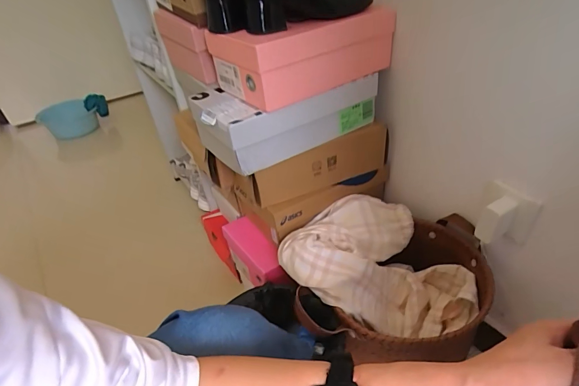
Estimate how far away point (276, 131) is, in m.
0.623
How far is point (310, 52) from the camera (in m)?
0.579
